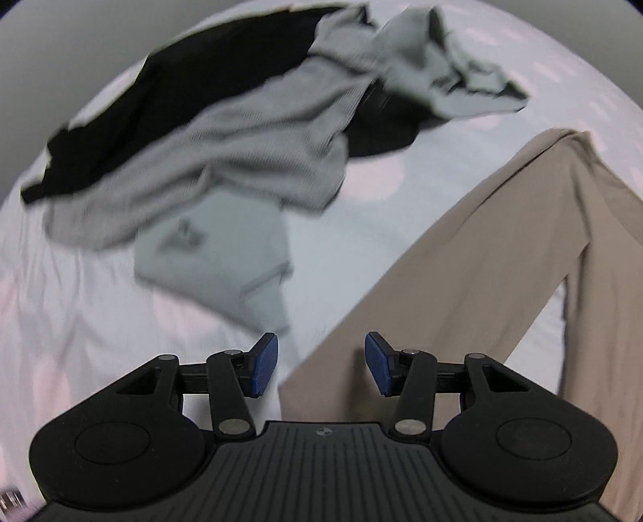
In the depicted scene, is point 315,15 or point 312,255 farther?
point 315,15

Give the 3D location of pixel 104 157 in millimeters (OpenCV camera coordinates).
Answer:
(-229, -116, 236)

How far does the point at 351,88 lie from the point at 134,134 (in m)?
0.23

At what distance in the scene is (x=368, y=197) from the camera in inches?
9.32

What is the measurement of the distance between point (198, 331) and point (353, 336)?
0.10 m

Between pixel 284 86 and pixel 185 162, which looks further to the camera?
pixel 284 86

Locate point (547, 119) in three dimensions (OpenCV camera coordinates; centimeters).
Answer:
(32.9, -21.9, 30.7)

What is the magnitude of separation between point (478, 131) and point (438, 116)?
0.05 meters

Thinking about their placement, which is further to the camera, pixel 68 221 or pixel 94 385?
pixel 68 221

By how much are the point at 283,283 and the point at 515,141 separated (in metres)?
0.31

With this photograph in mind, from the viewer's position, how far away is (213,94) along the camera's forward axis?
25.2 cm

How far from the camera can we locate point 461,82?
291mm

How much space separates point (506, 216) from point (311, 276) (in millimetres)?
168

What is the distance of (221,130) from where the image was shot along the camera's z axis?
238 mm

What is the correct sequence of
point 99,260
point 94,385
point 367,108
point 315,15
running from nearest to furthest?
point 94,385 < point 99,260 < point 367,108 < point 315,15

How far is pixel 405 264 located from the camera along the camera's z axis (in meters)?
0.20

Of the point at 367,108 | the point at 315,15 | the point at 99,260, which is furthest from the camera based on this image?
the point at 315,15

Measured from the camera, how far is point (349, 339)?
0.587 feet

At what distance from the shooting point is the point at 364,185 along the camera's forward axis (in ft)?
0.79

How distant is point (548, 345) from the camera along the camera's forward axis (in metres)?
0.19

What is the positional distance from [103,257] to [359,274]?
8.45 inches

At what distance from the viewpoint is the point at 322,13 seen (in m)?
0.32

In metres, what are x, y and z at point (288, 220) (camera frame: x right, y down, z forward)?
(-0.026, -0.036, 0.225)
